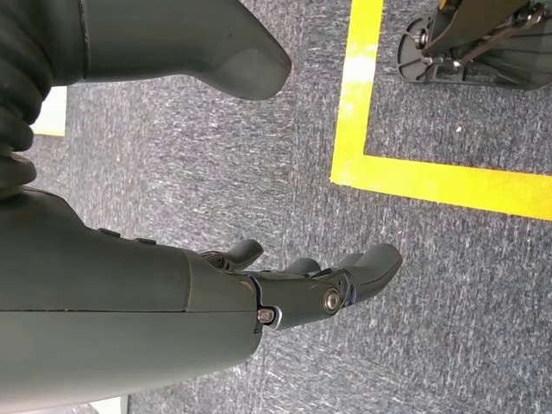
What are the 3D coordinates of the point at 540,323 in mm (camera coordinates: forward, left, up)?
(457, -343, -152)

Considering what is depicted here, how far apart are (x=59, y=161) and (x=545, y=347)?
4.541 feet

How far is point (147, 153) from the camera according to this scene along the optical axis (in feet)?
3.153

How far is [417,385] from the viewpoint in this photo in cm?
56.1

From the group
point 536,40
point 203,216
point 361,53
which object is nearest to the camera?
point 536,40

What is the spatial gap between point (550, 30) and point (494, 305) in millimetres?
353

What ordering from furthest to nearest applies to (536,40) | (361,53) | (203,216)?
(203,216)
(361,53)
(536,40)

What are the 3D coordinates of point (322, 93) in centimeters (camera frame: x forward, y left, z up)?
(63.8, -8.0, 19.5)

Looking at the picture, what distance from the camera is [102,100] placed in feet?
3.545

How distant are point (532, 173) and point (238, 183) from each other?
516mm

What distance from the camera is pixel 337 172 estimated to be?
0.629 metres

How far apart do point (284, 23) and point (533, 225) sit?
52.6 cm

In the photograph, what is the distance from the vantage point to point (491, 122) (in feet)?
1.574

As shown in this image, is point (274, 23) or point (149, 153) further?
point (149, 153)

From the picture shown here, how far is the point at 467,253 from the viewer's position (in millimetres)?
507

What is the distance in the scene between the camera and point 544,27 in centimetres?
42.2

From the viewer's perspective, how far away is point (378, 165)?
0.582 metres

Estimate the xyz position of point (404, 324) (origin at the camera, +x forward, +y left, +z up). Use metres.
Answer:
(0.570, -0.202, -0.185)

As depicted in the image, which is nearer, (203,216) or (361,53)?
(361,53)

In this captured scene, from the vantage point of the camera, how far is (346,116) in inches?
24.07

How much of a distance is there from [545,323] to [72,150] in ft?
4.231

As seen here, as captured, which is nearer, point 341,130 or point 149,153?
point 341,130

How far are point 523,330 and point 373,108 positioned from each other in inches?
15.05
